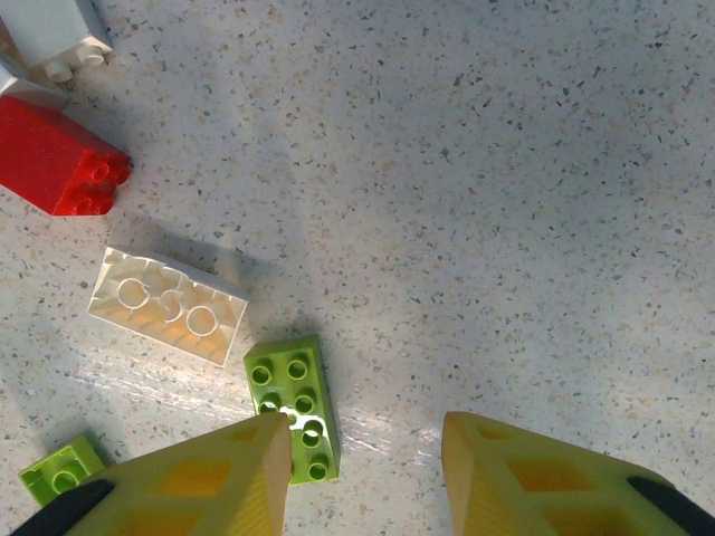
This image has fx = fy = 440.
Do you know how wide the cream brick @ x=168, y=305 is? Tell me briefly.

Around 34mm, I'd say.

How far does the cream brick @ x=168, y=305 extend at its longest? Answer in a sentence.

It's 64mm long.

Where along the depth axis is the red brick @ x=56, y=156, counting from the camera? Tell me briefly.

Maybe 169mm.

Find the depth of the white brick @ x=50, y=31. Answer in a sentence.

It's roughly 178mm from the lens.

